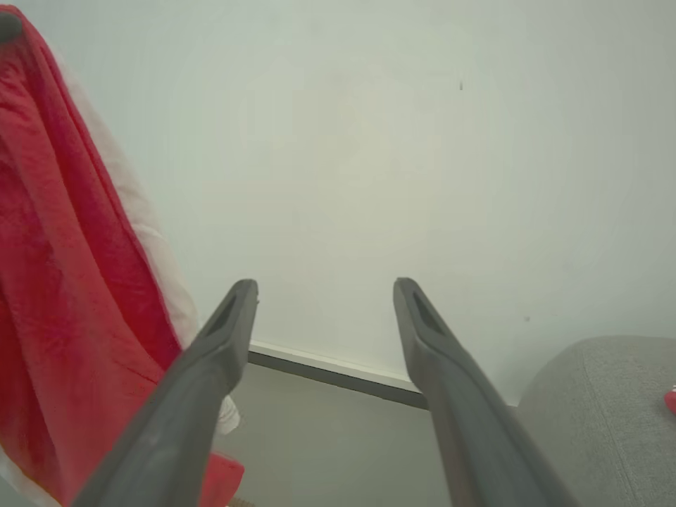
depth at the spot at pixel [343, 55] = 0.496m
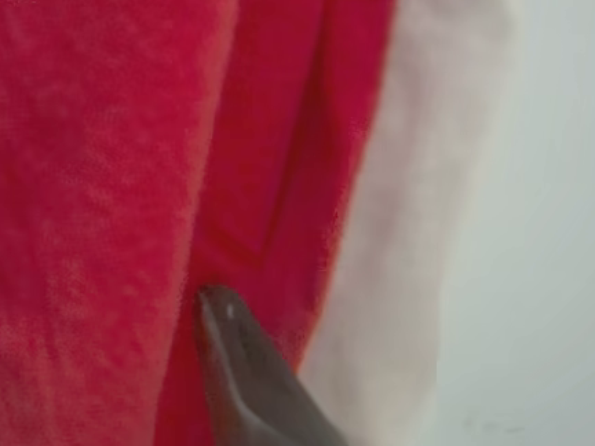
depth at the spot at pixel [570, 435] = 0.562m
